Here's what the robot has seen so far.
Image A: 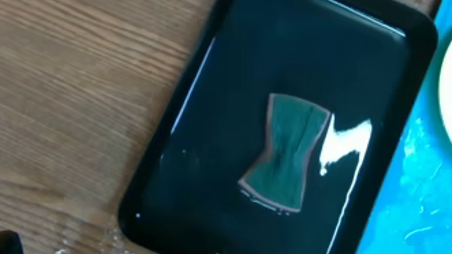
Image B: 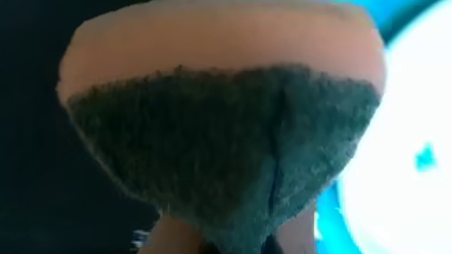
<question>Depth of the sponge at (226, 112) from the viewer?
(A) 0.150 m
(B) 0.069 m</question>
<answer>(B)</answer>
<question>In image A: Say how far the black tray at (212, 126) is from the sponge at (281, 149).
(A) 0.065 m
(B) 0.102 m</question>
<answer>(A)</answer>
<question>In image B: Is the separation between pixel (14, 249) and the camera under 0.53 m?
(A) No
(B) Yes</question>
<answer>(B)</answer>
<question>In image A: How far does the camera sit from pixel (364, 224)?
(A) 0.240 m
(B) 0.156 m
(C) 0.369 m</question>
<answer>(C)</answer>
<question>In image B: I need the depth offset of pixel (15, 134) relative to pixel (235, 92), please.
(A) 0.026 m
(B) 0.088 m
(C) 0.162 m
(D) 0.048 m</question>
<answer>(C)</answer>
